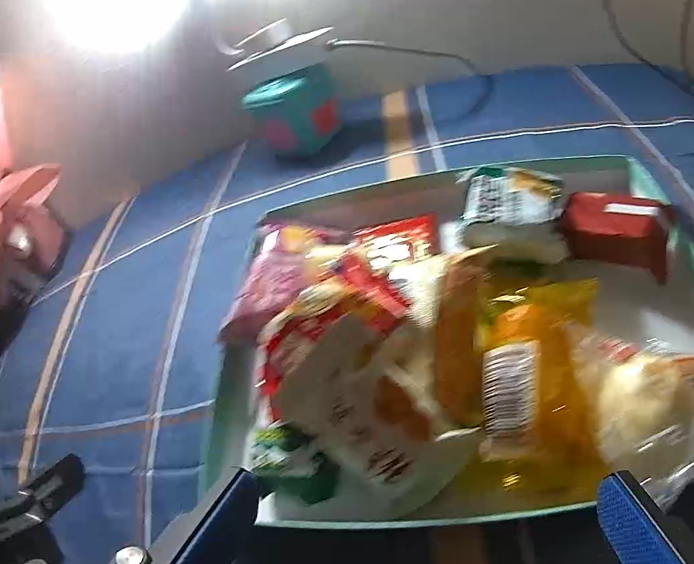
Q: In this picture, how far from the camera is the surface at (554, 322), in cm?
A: About 16.9 cm
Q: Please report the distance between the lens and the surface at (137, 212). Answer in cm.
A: About 57.4 cm
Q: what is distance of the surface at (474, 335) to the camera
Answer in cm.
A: About 18.7 cm
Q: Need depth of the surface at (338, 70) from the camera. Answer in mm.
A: About 479 mm
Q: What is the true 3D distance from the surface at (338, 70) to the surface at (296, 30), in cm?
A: About 7.8 cm
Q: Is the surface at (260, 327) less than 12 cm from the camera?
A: No
